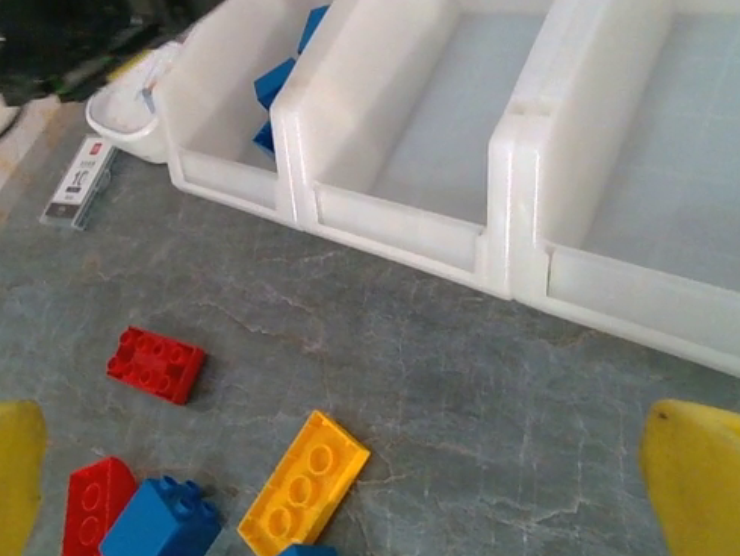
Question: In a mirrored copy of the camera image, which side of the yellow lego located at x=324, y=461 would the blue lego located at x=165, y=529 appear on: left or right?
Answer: right

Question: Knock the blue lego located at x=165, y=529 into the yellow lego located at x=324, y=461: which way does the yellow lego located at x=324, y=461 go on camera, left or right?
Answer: right

